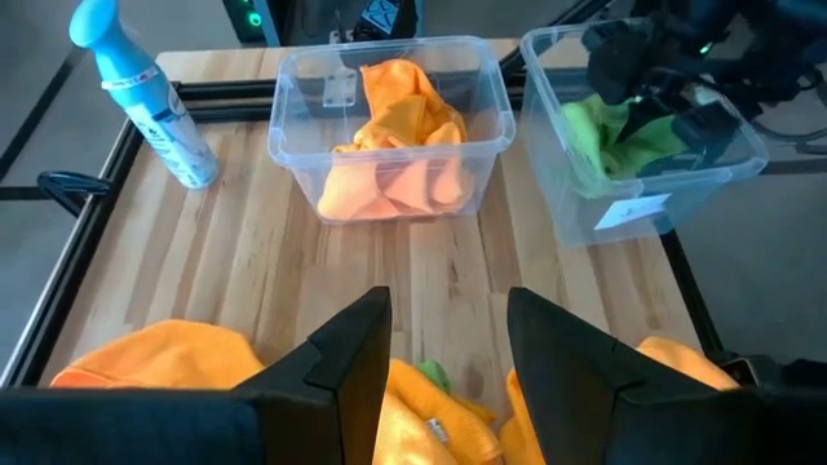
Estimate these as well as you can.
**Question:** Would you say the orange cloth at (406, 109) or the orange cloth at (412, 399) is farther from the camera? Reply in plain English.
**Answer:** From the camera's viewpoint, the farther of the orange cloth at (406, 109) and the orange cloth at (412, 399) is the orange cloth at (406, 109).

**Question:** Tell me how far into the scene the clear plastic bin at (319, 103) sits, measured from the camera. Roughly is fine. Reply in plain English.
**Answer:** The clear plastic bin at (319, 103) appears at a camera distance of 57 centimeters.

